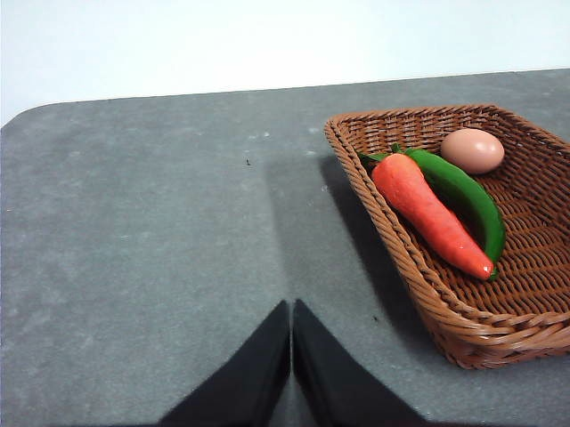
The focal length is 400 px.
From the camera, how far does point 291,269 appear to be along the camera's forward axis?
1.050ft

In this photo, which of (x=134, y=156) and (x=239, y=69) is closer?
(x=134, y=156)

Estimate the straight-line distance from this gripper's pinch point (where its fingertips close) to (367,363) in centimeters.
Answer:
14.7

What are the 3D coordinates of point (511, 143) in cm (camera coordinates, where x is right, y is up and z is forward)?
(21.5, 6.9, 39.8)

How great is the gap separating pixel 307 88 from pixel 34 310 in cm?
56.4

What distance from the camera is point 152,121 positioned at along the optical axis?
60.6 cm

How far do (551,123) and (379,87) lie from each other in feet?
0.892

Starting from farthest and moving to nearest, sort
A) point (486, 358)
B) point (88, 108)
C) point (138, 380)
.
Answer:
point (88, 108) → point (138, 380) → point (486, 358)

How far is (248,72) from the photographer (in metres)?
0.695

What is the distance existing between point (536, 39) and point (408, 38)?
24.9 cm

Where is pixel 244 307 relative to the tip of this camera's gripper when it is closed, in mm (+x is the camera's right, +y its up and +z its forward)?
(-35, -37, 165)

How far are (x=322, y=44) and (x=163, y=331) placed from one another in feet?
1.875

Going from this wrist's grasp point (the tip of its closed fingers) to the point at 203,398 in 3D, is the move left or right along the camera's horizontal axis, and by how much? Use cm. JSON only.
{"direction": "left", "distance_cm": 1.7}

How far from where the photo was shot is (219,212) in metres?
0.391

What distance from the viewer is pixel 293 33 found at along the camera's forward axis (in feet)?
2.200

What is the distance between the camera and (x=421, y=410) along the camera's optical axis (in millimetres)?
223

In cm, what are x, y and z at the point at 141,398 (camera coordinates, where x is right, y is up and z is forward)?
(-8.6, -10.6, 23.3)

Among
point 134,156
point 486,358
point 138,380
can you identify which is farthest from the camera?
point 134,156

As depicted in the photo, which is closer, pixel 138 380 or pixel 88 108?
pixel 138 380

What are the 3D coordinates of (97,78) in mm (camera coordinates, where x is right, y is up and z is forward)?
(-316, 221, 663)

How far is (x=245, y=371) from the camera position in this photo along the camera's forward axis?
82 mm

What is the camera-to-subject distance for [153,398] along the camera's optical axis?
23.2cm

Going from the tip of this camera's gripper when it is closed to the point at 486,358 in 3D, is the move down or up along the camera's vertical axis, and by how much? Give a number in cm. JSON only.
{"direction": "down", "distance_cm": 4.8}

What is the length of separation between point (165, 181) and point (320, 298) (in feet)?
0.794

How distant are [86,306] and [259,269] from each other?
128mm

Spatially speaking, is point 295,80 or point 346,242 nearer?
point 346,242

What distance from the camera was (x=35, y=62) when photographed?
63.4 centimetres
